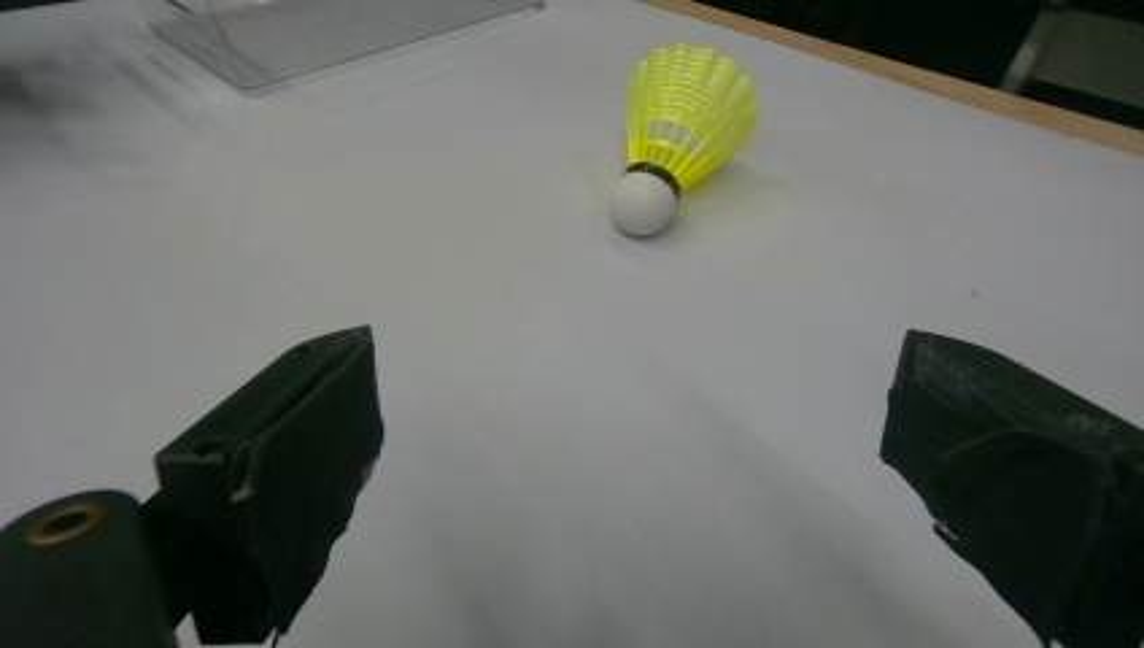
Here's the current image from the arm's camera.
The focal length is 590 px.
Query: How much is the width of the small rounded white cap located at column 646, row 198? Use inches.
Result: 1.0 inches.
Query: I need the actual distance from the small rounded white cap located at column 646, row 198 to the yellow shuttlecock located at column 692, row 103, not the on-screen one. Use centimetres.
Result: 5.0 centimetres.
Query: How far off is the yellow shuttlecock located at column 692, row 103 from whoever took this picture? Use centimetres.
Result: 25.3 centimetres.
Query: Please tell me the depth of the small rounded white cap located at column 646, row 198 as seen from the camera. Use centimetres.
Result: 24.0 centimetres.
